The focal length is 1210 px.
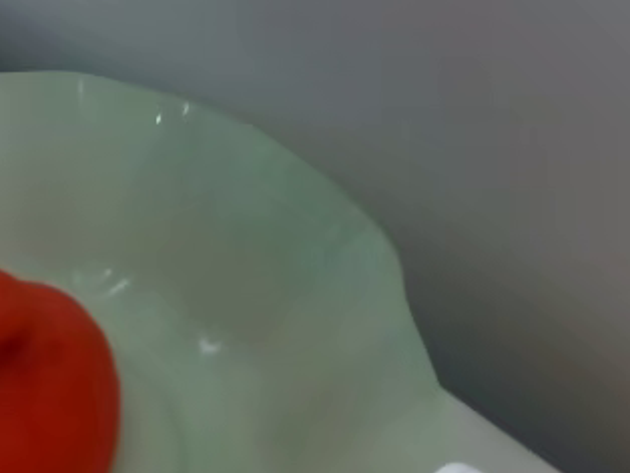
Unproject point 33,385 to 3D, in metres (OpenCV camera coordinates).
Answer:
(-0.072, 0.038, 0.309)

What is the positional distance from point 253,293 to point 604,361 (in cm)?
11.5

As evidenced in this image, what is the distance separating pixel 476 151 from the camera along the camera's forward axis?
14.80 inches

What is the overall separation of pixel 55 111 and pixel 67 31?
0.320 ft

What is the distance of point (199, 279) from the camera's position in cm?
38.1

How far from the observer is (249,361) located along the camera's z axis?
36.8 cm

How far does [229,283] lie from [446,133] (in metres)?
0.08

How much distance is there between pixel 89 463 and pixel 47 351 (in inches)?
1.35

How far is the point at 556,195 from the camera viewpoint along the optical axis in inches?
14.42

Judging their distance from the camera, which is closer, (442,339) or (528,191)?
(528,191)

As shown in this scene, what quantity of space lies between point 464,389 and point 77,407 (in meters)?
0.17

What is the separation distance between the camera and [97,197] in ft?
1.26

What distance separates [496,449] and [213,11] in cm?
17.2

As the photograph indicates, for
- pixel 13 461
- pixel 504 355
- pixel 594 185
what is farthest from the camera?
pixel 504 355

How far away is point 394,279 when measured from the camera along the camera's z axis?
341mm

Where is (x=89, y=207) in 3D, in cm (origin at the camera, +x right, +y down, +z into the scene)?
(-7.2, -0.9, 38.5)

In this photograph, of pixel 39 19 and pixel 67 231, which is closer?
pixel 67 231

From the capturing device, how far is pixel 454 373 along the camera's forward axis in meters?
0.44

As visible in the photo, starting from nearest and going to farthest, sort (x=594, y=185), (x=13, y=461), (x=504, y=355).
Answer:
(x=13, y=461)
(x=594, y=185)
(x=504, y=355)

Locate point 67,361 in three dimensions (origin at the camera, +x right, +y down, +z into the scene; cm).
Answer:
(-6.5, 3.3, 31.7)

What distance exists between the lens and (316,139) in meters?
0.42

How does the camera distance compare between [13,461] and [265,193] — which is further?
[265,193]

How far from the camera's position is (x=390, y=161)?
1.314ft
